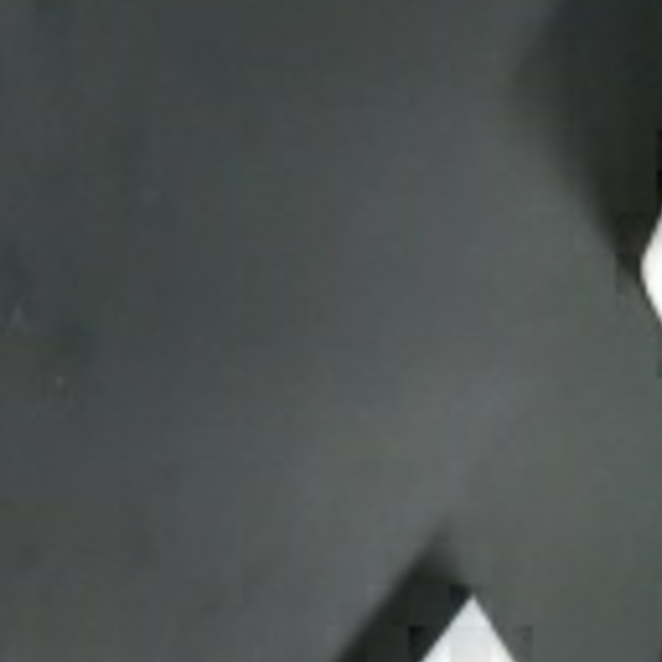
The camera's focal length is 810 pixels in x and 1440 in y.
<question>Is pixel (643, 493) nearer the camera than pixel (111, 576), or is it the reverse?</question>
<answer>pixel (111, 576)</answer>
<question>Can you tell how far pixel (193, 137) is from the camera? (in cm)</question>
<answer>22.7 cm</answer>
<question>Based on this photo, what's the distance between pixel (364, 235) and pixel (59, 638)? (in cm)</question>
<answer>11.2 cm</answer>
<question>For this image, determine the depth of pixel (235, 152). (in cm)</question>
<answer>23.1 cm</answer>
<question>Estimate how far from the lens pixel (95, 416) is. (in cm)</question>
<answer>23.0 cm</answer>
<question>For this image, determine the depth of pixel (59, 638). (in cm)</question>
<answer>23.5 cm</answer>
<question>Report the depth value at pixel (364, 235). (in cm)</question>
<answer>24.7 cm</answer>
